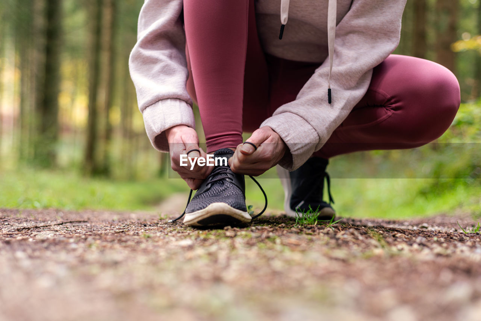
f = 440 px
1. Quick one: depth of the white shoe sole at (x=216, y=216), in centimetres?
61 cm.
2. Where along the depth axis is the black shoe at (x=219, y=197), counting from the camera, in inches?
25 in.
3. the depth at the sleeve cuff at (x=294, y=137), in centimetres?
66 cm.
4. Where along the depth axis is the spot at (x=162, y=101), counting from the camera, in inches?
28 in.
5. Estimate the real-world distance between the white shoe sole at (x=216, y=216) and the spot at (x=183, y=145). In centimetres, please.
12 cm.
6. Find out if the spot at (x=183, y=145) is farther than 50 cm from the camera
Yep.
